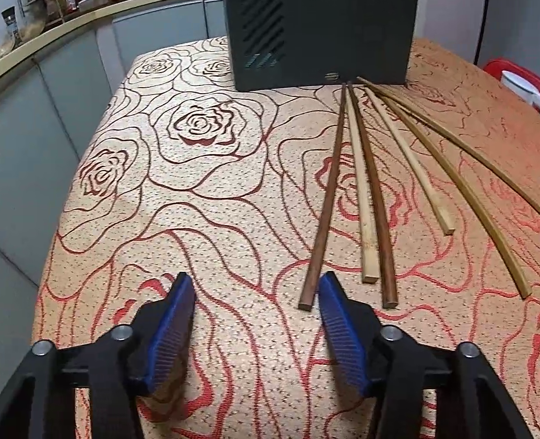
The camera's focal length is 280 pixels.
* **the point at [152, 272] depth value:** 14 centimetres
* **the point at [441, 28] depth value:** 71 centimetres
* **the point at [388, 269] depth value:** 13 centimetres
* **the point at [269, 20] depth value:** 22 centimetres
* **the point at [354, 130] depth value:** 21 centimetres
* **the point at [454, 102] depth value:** 27 centimetres
